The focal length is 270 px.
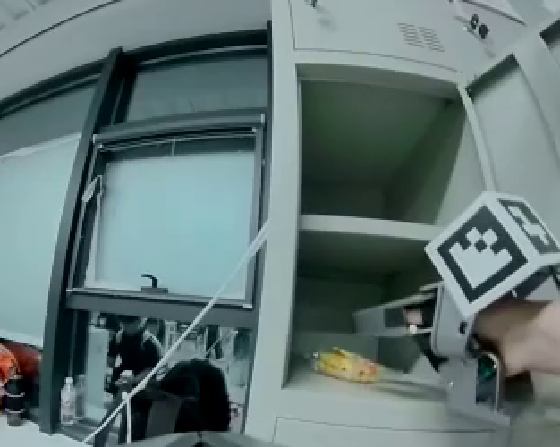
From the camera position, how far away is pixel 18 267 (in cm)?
102.0

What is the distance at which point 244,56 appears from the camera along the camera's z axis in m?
1.547

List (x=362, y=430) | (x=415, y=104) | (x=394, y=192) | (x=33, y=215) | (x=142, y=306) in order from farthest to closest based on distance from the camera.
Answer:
(x=33, y=215) > (x=142, y=306) > (x=394, y=192) > (x=415, y=104) > (x=362, y=430)

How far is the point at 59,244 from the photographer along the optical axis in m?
0.953

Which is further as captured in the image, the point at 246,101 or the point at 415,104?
the point at 246,101

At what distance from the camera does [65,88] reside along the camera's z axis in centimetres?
146.7

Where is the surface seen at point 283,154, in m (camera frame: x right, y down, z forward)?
(0.006, -0.080, 0.331)

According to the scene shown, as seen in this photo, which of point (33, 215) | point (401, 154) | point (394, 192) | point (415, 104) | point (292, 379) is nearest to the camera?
point (292, 379)

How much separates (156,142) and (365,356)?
1.212 m

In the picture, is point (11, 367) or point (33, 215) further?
point (33, 215)

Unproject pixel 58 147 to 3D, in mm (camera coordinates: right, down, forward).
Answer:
(-1243, -544, 1281)

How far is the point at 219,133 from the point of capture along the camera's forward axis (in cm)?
120.3

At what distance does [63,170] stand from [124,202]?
506 millimetres

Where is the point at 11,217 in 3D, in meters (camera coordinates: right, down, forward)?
(-1.550, -0.156, 1.129)

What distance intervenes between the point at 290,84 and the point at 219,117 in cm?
91.5

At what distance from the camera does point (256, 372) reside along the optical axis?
0.241 m

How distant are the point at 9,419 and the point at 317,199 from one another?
1555mm

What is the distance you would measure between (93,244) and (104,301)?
31.3 centimetres

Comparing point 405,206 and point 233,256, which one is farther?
point 233,256

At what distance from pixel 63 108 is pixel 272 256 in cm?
195.1

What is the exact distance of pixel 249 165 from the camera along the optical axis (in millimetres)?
1200

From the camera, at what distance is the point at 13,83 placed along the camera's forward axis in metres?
1.372

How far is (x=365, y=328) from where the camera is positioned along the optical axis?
0.936 feet
